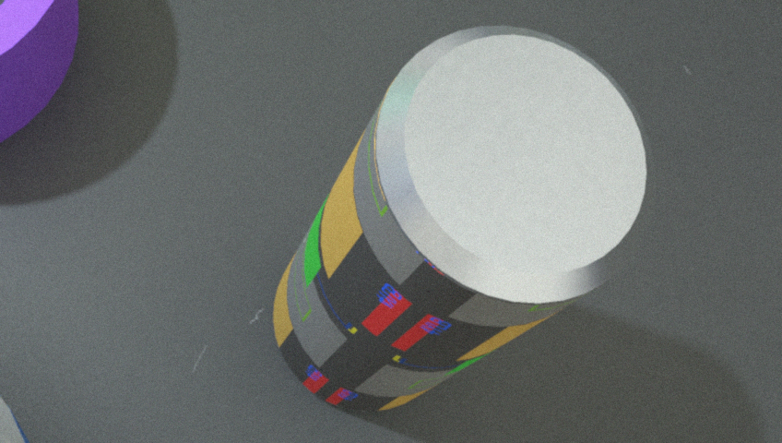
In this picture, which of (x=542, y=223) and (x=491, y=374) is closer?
(x=542, y=223)

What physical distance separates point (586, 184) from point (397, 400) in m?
0.11

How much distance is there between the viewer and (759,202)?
0.36 meters

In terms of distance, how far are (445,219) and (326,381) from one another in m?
0.11

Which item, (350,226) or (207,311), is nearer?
(350,226)

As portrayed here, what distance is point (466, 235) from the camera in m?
0.18

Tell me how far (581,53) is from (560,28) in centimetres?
16.5

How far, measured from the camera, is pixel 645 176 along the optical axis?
0.19 m

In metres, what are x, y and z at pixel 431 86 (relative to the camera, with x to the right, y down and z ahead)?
(0.007, -0.024, 0.186)

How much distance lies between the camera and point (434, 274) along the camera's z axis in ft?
0.60

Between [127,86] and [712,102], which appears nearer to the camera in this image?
[127,86]

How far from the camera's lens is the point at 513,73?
19.1 cm

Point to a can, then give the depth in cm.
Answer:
[465,216], 18.0 cm

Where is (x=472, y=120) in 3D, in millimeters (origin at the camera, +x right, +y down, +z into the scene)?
(14, -18, 186)

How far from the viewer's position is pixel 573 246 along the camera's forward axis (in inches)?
7.19

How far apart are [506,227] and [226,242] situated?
0.470ft

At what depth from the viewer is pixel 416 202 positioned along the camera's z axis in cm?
17.9

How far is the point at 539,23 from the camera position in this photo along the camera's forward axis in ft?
1.17
